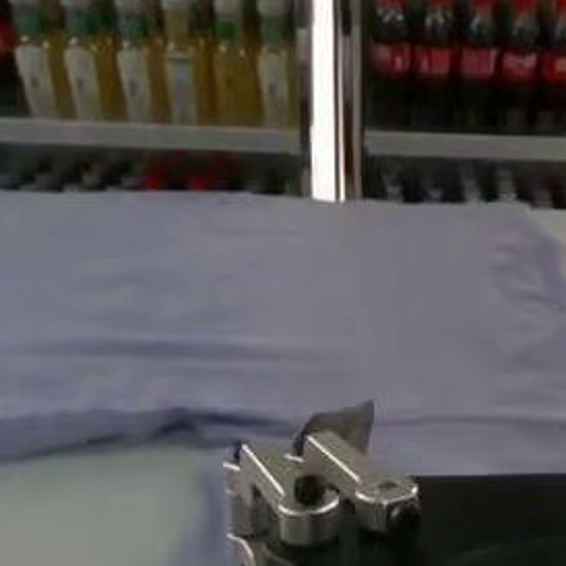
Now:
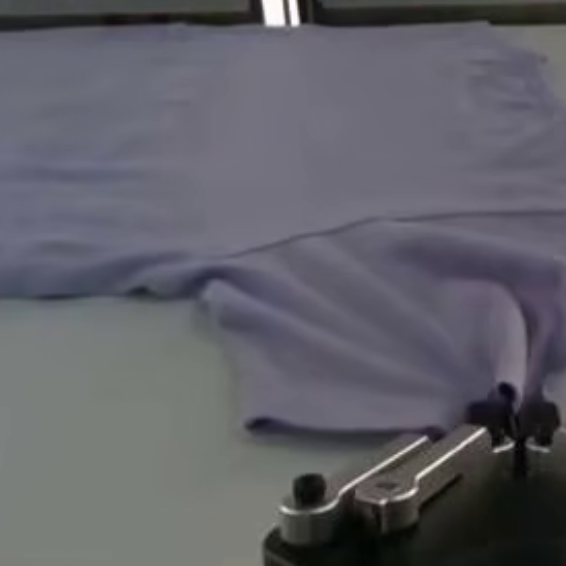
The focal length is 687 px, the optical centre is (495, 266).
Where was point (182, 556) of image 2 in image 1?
out of view
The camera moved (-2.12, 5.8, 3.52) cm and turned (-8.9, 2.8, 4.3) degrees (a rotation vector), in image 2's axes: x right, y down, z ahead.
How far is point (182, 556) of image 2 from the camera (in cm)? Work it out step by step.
Match in image 1: out of view, so can't triangulate
Depth ~ 18.8 cm
